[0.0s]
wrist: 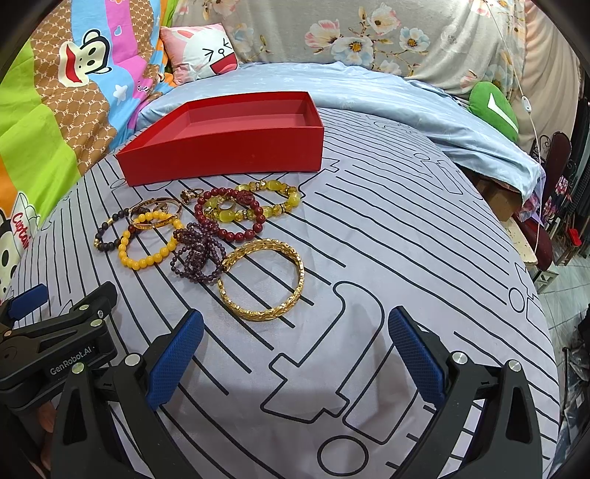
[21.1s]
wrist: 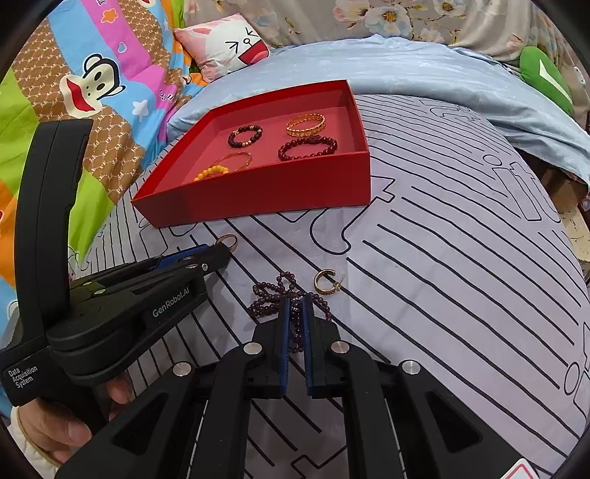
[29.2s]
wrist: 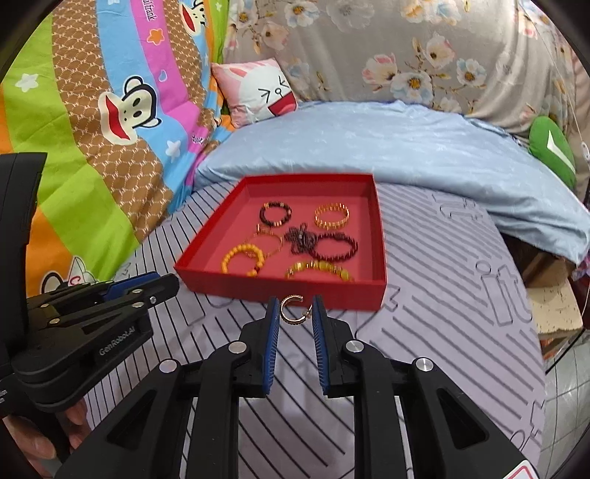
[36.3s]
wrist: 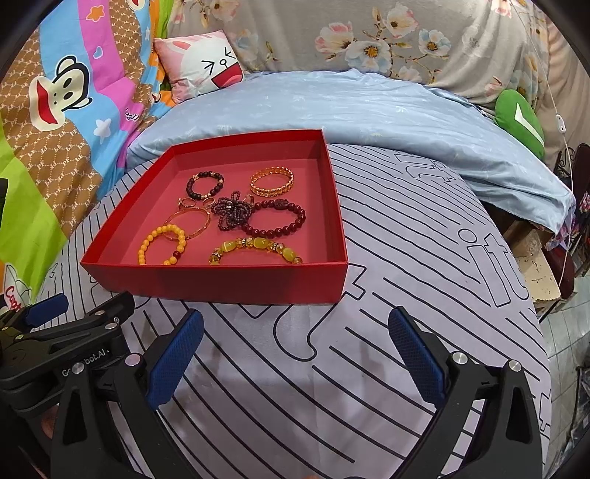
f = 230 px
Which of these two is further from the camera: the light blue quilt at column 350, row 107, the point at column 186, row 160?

the light blue quilt at column 350, row 107

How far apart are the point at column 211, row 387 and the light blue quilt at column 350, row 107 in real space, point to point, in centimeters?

I get 54.1 cm.

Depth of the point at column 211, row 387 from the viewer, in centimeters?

I'd estimate 13.1 cm.

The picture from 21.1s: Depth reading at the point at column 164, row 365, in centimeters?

Estimated at 13.9 cm.

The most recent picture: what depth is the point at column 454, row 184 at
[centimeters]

Roughly 28.6 cm from the viewpoint.

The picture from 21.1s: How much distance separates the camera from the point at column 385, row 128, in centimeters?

Its depth is about 24.4 cm.

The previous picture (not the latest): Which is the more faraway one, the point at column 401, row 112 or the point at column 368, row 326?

the point at column 401, row 112

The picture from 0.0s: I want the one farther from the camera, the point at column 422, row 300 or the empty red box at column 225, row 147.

The empty red box at column 225, row 147 is further.

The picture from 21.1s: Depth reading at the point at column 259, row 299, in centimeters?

About 15.2 cm from the camera.

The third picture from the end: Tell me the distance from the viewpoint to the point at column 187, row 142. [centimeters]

28.5 cm or so.

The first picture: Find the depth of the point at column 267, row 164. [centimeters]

The camera is 22.2 cm from the point at column 267, row 164.

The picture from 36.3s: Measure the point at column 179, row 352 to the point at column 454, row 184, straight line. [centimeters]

39.0 cm or so.

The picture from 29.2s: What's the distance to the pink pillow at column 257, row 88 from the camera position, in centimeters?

It's roughly 79.7 cm from the lens.

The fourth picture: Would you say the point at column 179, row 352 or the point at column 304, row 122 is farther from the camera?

I'd go with the point at column 304, row 122.

